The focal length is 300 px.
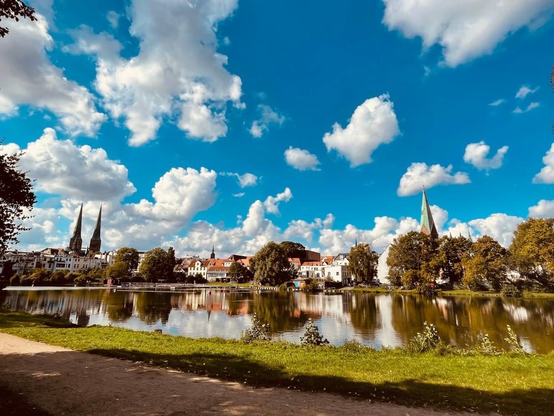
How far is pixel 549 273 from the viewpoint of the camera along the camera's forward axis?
5847cm

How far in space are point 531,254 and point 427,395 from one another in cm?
6416

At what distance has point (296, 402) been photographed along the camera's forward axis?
7.66 metres

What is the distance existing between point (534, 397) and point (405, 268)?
73747 mm

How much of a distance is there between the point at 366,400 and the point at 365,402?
26 cm

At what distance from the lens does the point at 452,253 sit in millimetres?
74500

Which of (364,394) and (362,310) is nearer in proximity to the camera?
(364,394)

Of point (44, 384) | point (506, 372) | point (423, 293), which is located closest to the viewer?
point (44, 384)

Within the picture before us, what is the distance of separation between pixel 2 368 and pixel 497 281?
7675cm

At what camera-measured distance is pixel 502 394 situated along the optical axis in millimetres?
8562

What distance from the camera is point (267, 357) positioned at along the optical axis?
12.7 metres

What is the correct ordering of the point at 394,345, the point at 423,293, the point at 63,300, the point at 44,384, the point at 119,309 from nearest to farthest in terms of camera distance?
1. the point at 44,384
2. the point at 394,345
3. the point at 119,309
4. the point at 63,300
5. the point at 423,293

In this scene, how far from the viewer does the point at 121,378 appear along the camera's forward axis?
9.15m

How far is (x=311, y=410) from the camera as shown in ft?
23.4

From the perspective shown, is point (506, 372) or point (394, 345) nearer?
point (506, 372)

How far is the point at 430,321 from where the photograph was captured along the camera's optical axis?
3036 cm

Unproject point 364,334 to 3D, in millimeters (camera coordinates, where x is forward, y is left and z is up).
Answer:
(23453, -6738, -9733)

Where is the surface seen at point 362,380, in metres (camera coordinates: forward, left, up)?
(9.62, -2.69, -5.46)

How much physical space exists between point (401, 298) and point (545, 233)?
28.3 meters

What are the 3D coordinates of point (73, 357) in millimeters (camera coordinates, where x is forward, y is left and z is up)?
(11547, 7720, -5676)

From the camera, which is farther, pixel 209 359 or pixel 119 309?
pixel 119 309

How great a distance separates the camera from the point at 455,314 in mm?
35906

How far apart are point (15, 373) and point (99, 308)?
32996mm
